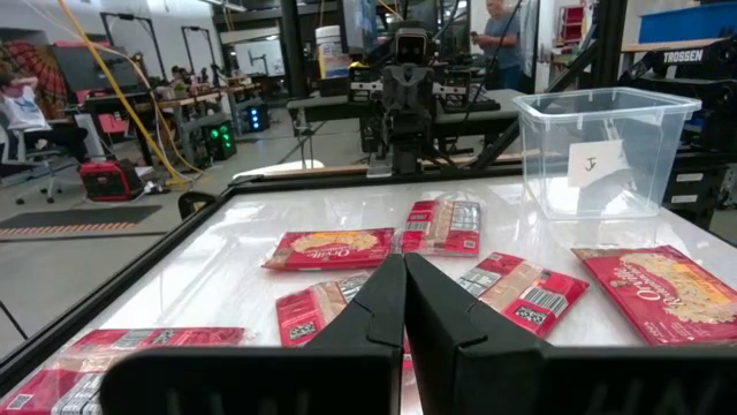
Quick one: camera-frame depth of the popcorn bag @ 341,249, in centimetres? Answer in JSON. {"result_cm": 48.1}
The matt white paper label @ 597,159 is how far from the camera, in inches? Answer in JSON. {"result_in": 18.6}
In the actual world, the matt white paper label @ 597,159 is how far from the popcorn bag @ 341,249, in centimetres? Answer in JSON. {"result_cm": 34.7}
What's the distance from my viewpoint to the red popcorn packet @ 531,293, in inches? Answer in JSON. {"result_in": 13.9}
